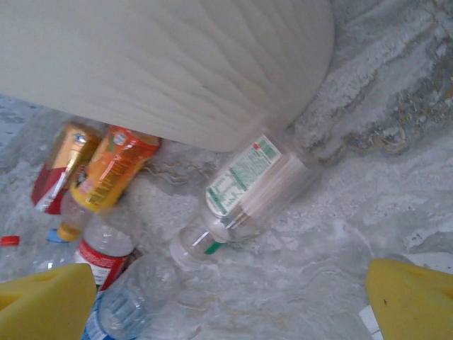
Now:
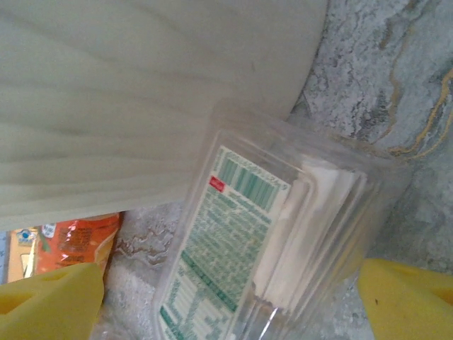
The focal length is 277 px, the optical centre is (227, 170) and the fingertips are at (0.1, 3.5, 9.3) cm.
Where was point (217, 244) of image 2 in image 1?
[247, 167]
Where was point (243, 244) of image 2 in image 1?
[258, 169]
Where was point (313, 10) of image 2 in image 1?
[312, 91]
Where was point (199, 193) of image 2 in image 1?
[246, 147]
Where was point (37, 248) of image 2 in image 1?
[103, 148]
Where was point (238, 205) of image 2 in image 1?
[261, 156]
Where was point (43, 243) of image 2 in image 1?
[110, 146]
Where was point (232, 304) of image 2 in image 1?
[246, 188]
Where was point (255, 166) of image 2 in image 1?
[272, 145]
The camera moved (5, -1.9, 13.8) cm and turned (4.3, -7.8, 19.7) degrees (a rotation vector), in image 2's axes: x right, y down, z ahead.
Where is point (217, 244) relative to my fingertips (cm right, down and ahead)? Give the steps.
Same point in image 1: (247, 167)
Lens distortion: small
With the camera's turn undone = (247, 167) rotated by (-4.3, 7.8, -19.7) degrees = (286, 174)
Shift in y = 174 - 244 = -70 px
Pixels from centre = 174 - 170 = 4 px
Depth = (focal length * move down - pixels from centre * move ahead) / shift = (277 * (-1.9) - 4 * 13.8) / (-70) = (-526.3 - 55.2) / (-70) = -581.5 / (-70) = 8.3 cm
Right of the camera = (x - centre x) * depth / focal length = (217 - 227) * 8.3 / 277 = -0.3 cm
Down from the camera = (y - centre y) * depth / focal length = (244 - 170) * 8.3 / 277 = 2.2 cm
Offset = (right, down, depth) - fingertips = (-0.3, 2.2, 8.3) - (0.1, 3.5, 9.3) = (-0.4, -1.3, -1.0) cm
Between the fingers? maybe
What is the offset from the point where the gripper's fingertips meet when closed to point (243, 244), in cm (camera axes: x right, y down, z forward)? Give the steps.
Same point in image 1: (258, 169)
Lens distortion: small
With the camera's turn undone = (258, 169) rotated by (-4.3, 7.8, -19.7) degrees = (298, 172)
Shift in y = 172 - 244 = -72 px
Pixels from centre = 172 - 170 = 2 px
Depth = (focal length * move down - pixels from centre * move ahead) / shift = (277 * (-1.9) - 2 * 13.8) / (-72) = (-526.3 - 27.6) / (-72) = -553.9 / (-72) = 7.7 cm
Right of the camera = (x - centre x) * depth / focal length = (243 - 227) * 7.7 / 277 = 0.4 cm
Down from the camera = (y - centre y) * depth / focal length = (244 - 170) * 7.7 / 277 = 2.1 cm
Offset = (right, down, depth) - fingertips = (0.4, 2.1, 7.7) - (0.1, 3.5, 9.3) = (0.3, -1.4, -1.6) cm
Between the fingers? no
